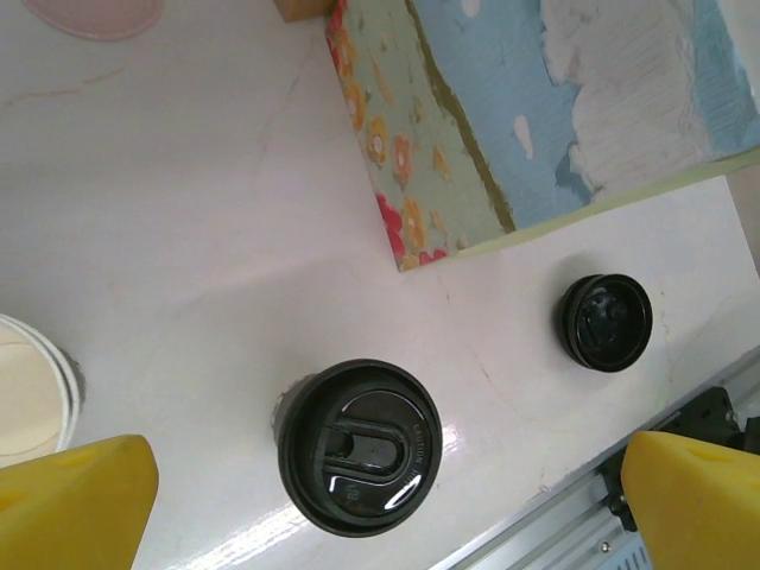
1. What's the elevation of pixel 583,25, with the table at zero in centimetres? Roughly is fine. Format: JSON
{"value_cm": 22}
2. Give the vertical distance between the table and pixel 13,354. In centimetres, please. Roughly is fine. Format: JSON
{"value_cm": 2}
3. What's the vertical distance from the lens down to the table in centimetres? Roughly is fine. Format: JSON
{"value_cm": 34}
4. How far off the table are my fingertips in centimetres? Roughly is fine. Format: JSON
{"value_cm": 26}
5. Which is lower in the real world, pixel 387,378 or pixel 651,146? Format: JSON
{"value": "pixel 387,378"}
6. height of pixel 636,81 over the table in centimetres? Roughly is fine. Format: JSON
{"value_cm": 23}
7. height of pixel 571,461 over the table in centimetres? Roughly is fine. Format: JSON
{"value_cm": 0}
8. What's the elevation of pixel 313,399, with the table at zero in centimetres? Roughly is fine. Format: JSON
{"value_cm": 12}
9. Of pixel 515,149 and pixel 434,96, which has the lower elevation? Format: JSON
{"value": "pixel 434,96"}
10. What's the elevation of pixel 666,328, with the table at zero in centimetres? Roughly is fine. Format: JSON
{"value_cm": 0}
